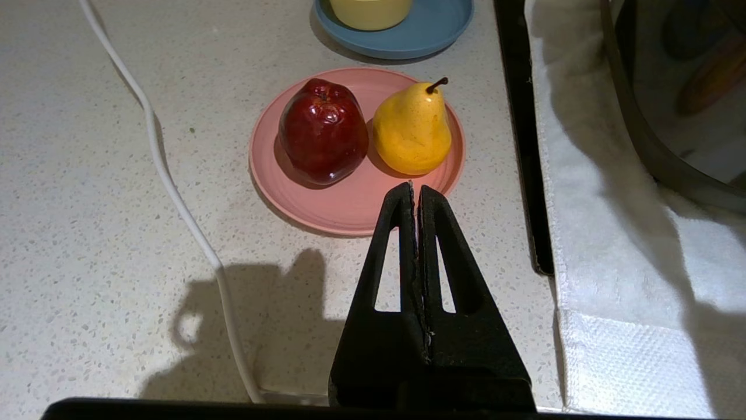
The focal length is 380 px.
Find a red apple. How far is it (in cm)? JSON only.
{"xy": [322, 121], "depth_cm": 28.9}
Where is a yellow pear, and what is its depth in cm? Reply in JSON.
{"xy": [410, 120], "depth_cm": 30.2}
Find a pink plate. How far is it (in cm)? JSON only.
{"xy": [338, 209], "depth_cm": 34.3}
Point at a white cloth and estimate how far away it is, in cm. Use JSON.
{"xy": [648, 248], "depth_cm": 31.9}
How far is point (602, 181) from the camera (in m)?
0.353
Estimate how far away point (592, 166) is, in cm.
36.2
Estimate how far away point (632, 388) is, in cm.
26.9
